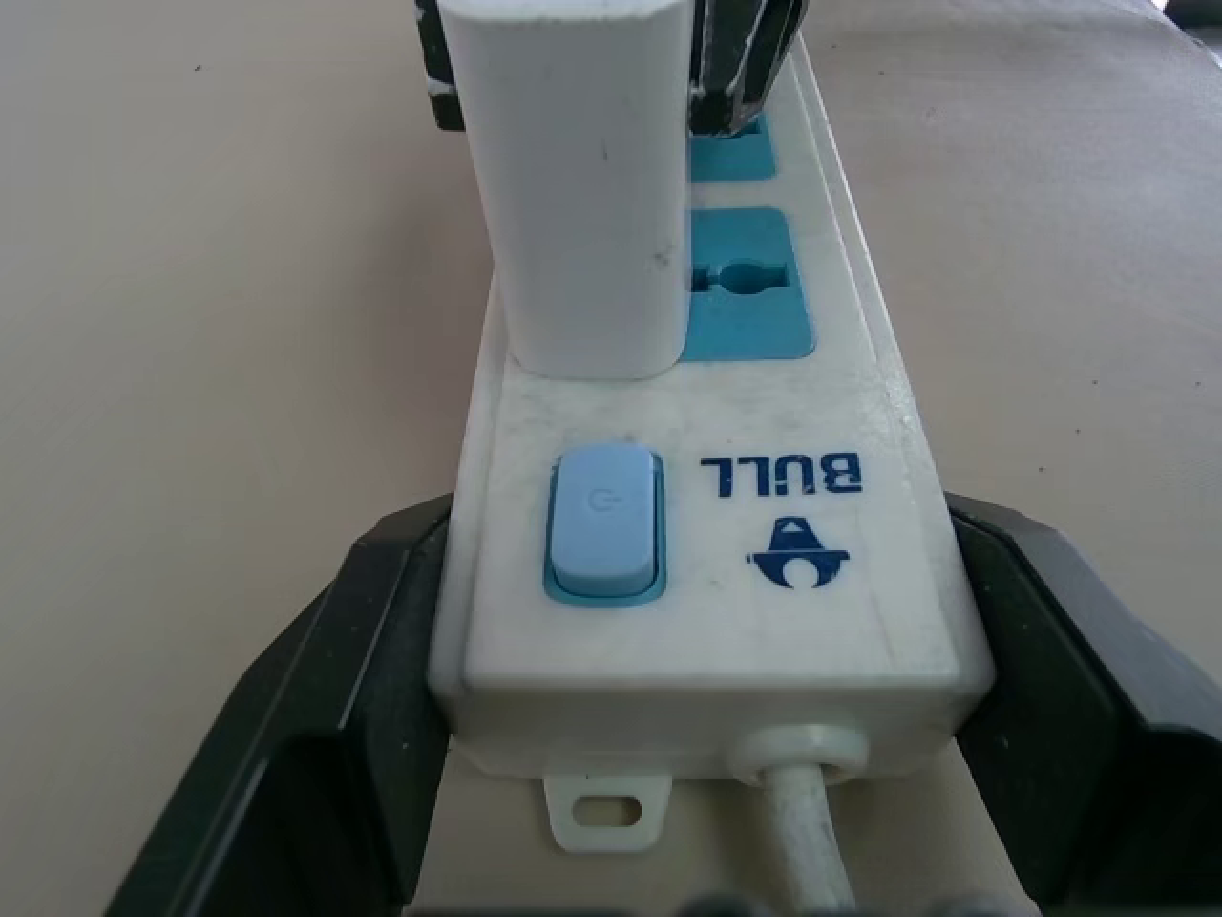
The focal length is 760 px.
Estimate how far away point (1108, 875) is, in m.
0.065
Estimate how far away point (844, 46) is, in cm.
22.4
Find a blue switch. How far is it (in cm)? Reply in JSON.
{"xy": [606, 526], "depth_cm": 8.2}
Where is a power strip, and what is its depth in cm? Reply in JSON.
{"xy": [764, 478], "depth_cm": 8.8}
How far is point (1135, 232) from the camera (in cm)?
16.8
